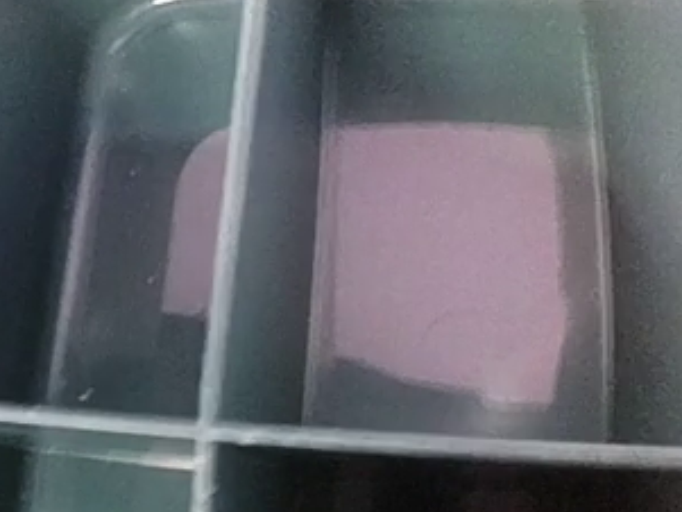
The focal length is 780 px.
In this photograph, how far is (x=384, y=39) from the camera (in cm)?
15.1

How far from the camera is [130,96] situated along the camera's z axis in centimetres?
15.2

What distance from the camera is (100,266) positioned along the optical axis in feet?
0.47

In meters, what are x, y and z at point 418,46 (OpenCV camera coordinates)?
(0.016, -0.041, 0.151)

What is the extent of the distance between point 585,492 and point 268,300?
6.7cm

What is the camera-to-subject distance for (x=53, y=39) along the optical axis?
14.5 centimetres

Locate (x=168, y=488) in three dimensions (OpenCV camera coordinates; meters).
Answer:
(-0.030, 0.042, 0.132)

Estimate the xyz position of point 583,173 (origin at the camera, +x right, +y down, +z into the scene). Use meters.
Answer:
(0.046, -0.016, 0.142)

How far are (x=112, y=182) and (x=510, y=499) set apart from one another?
96 millimetres

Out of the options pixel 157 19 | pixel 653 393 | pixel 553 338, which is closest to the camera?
pixel 653 393

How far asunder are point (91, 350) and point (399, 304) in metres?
0.06

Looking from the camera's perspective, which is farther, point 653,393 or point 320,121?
point 320,121

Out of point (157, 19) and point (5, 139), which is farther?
point (157, 19)

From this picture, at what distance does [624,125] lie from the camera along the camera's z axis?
0.437ft

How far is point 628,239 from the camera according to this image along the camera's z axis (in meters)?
0.13

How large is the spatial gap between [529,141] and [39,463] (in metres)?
0.11

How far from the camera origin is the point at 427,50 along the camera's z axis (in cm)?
15.1

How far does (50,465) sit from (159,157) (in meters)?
0.06

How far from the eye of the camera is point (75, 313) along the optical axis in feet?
0.47

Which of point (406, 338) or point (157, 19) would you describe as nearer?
point (406, 338)

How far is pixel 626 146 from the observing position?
0.434ft

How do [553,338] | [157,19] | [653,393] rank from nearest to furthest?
[653,393], [553,338], [157,19]

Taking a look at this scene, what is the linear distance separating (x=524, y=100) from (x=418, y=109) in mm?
21
